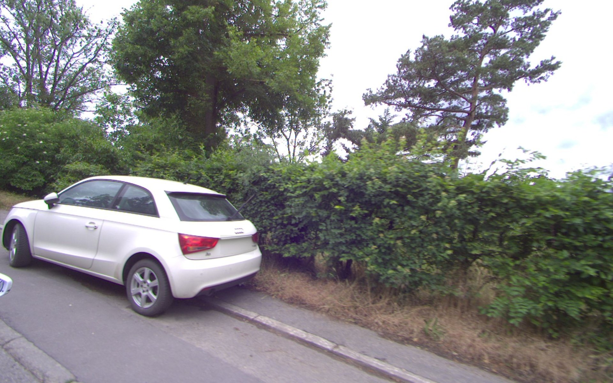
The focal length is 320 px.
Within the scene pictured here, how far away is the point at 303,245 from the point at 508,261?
2.62m

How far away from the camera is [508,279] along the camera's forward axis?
11.8ft

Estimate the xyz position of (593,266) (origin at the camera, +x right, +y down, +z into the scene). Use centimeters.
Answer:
(274, 62, 303)

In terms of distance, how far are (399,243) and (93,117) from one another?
1753 cm

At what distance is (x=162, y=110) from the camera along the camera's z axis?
35.4 feet

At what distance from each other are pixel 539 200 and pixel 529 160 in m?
0.43

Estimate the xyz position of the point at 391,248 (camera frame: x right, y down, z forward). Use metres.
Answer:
(1.06, 0.59, 4.00)

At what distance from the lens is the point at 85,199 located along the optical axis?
397 cm

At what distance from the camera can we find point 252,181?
5231mm

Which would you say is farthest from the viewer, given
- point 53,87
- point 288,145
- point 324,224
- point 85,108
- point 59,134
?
point 85,108

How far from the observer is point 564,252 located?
3.46m

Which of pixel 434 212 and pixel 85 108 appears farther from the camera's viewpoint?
pixel 85 108

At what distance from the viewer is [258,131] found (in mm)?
19567

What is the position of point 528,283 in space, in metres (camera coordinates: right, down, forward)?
(2.25, 0.82, 3.22)

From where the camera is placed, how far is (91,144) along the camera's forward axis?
36.2ft

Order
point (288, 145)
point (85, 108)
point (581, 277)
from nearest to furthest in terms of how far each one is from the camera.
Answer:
1. point (581, 277)
2. point (288, 145)
3. point (85, 108)

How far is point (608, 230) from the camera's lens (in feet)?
9.83

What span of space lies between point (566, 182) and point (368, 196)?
213 cm

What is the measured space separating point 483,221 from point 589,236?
904 mm

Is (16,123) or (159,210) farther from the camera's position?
(16,123)

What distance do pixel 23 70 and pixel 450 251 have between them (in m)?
25.5

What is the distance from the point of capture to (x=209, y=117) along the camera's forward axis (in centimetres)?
975

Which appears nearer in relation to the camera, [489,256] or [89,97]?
[489,256]
